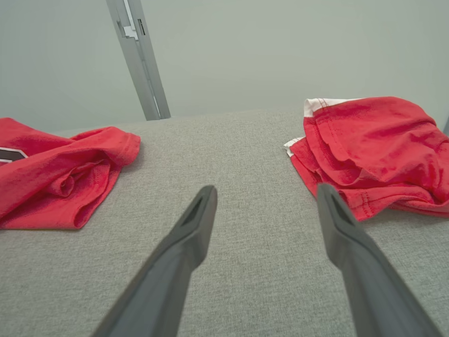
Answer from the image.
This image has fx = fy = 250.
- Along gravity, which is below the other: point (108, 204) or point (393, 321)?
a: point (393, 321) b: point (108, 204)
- b: point (108, 204)
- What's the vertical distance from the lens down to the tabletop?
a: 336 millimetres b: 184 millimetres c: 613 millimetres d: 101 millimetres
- b: 184 millimetres
